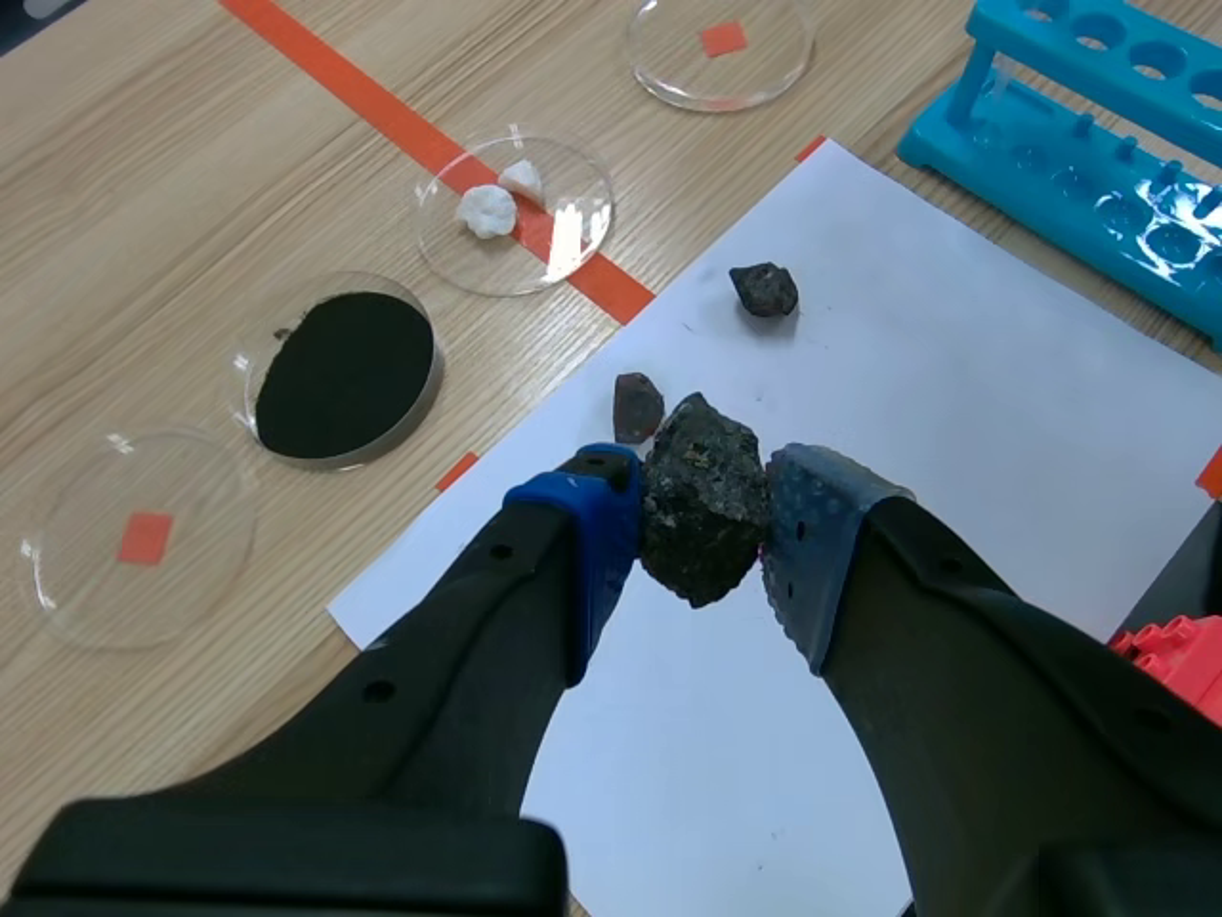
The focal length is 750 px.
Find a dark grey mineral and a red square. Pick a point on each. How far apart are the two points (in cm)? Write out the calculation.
Dark grey mineral: pixel (707, 486), depth ≈ 13.2 cm
Red square: pixel (146, 535), depth ≈ 29.9 cm
Offset across the image ≈ 20.7 cm
Depth offset = 29.9 - 13.2 = 16.7 cm
Distance = sqrt(offset across the image^2 + depth offset^2) = sqrt(20.7^2 + 16.7^2) = 26.6 cm
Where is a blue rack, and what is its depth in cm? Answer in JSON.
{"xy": [1121, 209], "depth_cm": 30.3}
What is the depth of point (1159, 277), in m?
0.289
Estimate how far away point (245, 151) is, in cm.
37.3
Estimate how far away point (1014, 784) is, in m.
0.078
